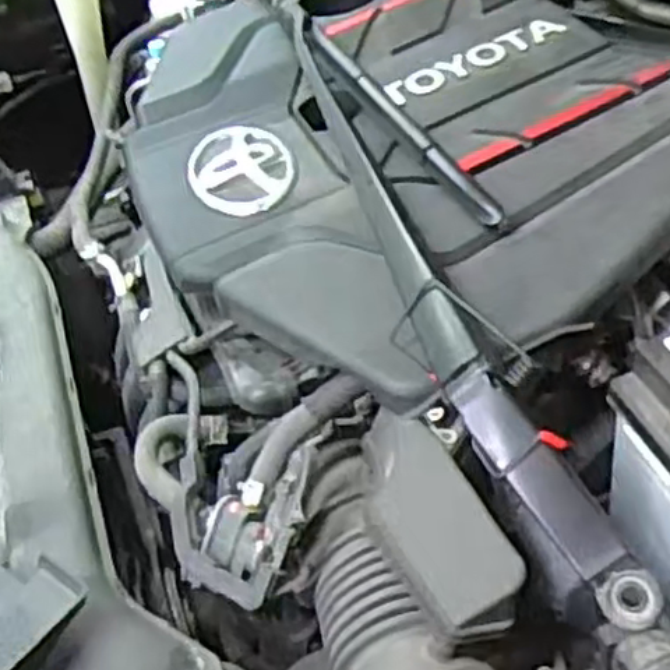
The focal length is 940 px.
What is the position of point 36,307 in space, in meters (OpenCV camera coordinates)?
(-0.240, -0.022, 0.754)

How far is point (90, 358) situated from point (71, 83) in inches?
12.97

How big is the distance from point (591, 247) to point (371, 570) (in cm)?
22.5

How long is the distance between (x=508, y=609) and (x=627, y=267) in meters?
0.209

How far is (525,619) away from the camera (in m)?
0.541

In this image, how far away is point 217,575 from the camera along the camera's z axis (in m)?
0.534

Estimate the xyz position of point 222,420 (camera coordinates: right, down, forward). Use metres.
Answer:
(-0.079, 0.060, 0.660)

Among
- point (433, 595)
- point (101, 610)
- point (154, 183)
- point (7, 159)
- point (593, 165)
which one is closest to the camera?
point (433, 595)

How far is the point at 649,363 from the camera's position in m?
0.507

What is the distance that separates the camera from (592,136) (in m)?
0.615

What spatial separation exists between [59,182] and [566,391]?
26.34 inches

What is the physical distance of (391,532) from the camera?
49.5 cm

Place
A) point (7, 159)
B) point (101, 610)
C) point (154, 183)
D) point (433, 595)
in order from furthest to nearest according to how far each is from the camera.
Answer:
point (7, 159), point (154, 183), point (101, 610), point (433, 595)

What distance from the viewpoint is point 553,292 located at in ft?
1.751

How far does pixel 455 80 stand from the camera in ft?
2.299

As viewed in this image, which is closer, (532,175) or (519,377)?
(519,377)

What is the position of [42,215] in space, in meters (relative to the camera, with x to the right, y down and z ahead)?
(-0.307, -0.126, 0.983)

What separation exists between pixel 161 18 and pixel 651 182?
66.9cm

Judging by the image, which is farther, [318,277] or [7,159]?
[7,159]

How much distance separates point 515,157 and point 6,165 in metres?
0.594

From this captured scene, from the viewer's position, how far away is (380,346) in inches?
20.77

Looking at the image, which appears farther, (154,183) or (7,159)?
(7,159)

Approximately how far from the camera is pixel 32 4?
1005 millimetres
